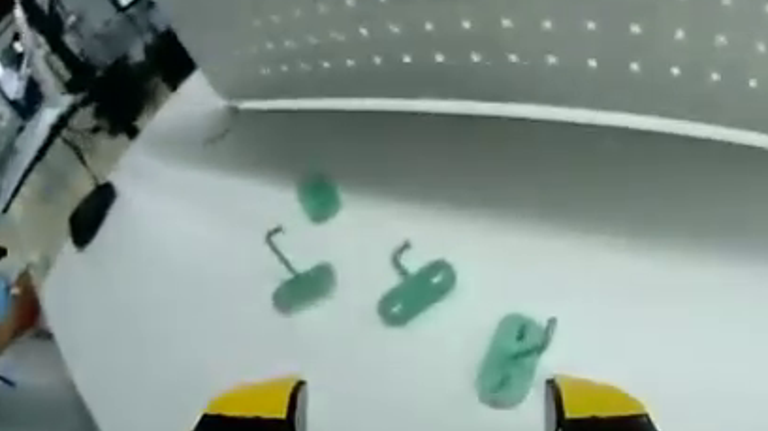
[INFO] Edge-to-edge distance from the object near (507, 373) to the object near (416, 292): 0.031 m
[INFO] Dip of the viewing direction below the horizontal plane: 48 degrees
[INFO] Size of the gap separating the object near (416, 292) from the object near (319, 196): 0.062 m
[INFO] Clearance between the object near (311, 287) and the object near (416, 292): 0.036 m
